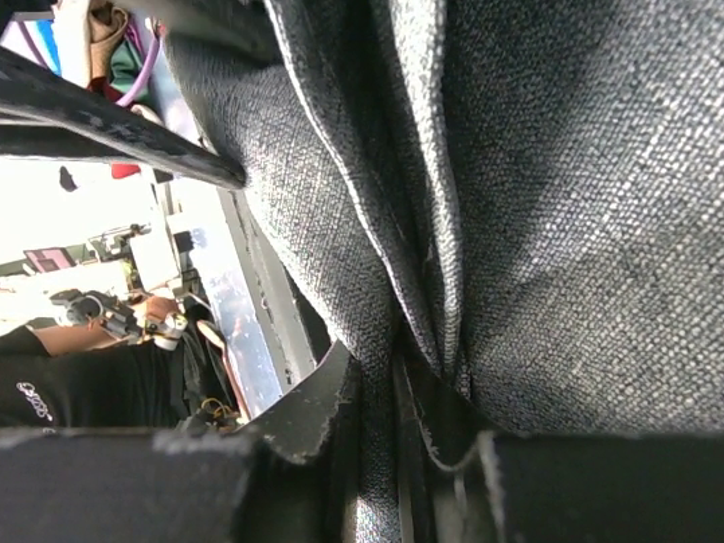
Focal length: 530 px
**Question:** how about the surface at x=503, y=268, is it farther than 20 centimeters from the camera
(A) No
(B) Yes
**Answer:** (A) No

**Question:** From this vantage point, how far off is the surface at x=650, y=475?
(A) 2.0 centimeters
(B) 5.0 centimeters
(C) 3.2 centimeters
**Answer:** (C) 3.2 centimeters

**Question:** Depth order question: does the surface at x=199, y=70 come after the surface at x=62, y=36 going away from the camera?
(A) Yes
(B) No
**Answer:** (B) No

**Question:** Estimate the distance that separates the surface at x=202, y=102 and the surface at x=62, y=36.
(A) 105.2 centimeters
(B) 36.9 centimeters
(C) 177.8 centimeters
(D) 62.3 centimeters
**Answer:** (D) 62.3 centimeters

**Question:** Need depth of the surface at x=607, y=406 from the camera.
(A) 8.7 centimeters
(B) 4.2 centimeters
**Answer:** (A) 8.7 centimeters

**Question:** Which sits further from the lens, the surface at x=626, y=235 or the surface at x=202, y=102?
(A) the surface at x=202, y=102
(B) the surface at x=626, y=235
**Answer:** (A) the surface at x=202, y=102

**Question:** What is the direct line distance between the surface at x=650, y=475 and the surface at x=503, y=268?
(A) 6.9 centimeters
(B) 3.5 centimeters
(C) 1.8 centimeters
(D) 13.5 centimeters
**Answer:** (A) 6.9 centimeters

